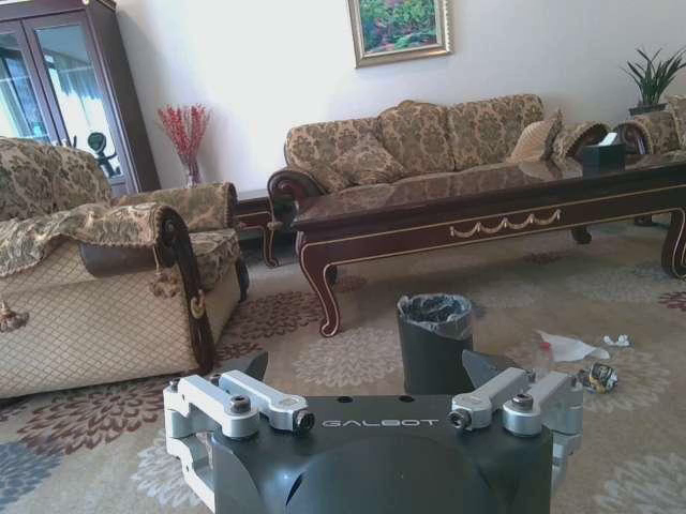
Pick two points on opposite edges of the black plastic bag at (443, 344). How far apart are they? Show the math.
Real span ≈ 20.5 cm
Edge pixels: (400, 344), (473, 344)
Apparent span = 473 − 400 = 73 px
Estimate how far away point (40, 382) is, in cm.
153.4
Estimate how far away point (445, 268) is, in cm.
244.8
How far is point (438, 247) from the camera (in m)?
1.667
